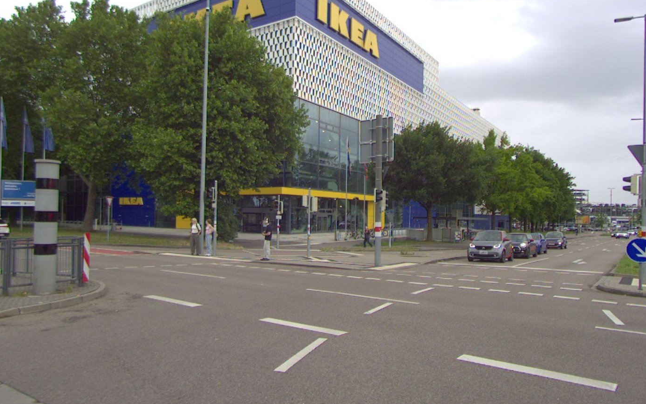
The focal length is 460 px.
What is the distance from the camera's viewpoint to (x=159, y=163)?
104 ft

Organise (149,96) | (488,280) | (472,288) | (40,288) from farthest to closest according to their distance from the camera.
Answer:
1. (149,96)
2. (488,280)
3. (472,288)
4. (40,288)

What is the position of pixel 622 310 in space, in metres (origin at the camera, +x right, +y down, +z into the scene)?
(5.59, 1.94, 9.01)

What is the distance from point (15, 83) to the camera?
40.4m

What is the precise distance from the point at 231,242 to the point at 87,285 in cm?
2294

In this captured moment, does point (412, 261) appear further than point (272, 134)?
No

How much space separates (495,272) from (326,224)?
44962mm

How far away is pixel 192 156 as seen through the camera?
3139cm

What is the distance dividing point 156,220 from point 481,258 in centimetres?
6217

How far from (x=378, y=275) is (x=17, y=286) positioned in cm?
935

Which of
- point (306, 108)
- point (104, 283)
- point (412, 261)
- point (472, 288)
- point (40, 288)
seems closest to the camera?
point (40, 288)

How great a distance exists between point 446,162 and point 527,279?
2676 cm

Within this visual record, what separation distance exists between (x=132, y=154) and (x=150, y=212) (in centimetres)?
2865

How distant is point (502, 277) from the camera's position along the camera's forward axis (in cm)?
1423

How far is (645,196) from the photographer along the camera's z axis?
14.5 metres

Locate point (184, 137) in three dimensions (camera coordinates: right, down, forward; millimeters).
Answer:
(-9690, -4321, 31663)

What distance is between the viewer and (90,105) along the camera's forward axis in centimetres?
3737

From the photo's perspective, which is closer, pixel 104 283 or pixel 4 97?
pixel 104 283

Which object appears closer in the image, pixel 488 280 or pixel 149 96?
pixel 488 280

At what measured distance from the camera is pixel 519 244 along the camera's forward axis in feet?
87.2

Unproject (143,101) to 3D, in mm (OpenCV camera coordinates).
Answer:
(-16507, -8851, 41458)

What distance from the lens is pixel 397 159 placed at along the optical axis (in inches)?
1710

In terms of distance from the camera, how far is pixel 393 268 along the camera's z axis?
1689cm
